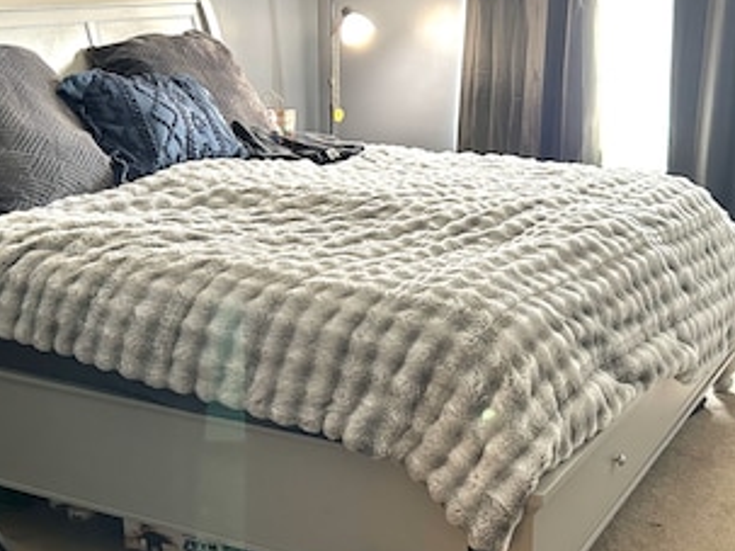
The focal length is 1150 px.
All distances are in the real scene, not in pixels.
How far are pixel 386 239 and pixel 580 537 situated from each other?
0.76 meters

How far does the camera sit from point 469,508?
1.95 metres

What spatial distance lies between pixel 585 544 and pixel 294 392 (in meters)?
0.69

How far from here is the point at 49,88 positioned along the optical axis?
3.19 metres

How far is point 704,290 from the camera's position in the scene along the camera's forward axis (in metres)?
2.79

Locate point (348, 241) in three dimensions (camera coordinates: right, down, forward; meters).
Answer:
(-0.04, -0.08, 2.52)

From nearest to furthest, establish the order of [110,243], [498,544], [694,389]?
1. [498,544]
2. [110,243]
3. [694,389]

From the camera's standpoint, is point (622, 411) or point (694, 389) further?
point (694, 389)

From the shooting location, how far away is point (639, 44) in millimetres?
4500

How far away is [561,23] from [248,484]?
2789 millimetres

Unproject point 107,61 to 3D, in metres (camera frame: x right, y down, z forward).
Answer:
(-0.79, -0.65, 3.52)

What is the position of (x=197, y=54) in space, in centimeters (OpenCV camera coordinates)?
(-55, -72, 374)

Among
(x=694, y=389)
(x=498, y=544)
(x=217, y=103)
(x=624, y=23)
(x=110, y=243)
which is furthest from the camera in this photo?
(x=624, y=23)

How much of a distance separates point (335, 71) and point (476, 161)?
1596 millimetres

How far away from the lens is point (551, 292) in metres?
2.20

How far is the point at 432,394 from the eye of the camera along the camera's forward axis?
2012mm

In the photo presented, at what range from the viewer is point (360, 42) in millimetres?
4994

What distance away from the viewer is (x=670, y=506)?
2.79m

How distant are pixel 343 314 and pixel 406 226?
0.56 meters

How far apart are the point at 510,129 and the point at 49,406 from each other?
2.67 meters

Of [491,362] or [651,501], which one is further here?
[651,501]

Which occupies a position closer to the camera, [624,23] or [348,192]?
[348,192]

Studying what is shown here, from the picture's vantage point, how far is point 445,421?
1988 mm
